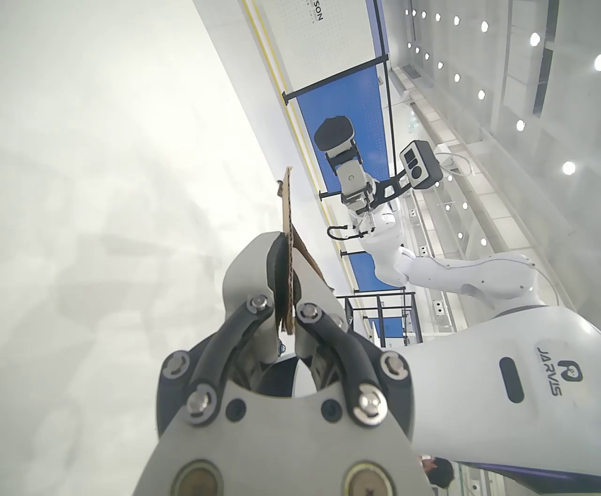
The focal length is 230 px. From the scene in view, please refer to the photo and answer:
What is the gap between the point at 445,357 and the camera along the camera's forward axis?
1.398 ft

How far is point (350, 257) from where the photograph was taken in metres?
4.57

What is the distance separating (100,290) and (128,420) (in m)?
0.14

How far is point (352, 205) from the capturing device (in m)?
0.40

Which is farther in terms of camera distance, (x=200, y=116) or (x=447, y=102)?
(x=447, y=102)

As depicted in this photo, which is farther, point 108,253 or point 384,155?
point 384,155

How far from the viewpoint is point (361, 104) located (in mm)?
2626

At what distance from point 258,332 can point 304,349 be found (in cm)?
2.0

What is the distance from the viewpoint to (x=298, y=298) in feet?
0.33

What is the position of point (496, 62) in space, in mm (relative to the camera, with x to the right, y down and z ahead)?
(3737, -3389, 3552)

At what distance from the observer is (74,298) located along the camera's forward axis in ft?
0.65

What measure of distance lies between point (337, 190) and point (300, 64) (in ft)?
5.81

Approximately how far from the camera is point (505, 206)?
4.25 metres

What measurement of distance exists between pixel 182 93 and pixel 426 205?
651.0cm

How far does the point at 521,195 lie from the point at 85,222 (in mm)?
5878

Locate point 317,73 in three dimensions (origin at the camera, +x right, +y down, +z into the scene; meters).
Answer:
(0.347, -2.033, 2.476)

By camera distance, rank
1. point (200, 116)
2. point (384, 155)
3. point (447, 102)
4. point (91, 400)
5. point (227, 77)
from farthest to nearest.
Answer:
1. point (447, 102)
2. point (384, 155)
3. point (227, 77)
4. point (200, 116)
5. point (91, 400)

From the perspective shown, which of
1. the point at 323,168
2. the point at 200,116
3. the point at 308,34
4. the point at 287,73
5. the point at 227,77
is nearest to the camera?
the point at 200,116

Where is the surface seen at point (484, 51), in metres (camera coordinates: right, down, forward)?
(3.681, -3.747, 3.722)

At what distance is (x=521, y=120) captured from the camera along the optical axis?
3458mm

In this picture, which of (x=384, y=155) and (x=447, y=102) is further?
(x=447, y=102)

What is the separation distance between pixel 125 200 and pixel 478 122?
656.7 centimetres

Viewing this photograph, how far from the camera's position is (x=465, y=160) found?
4.83 m
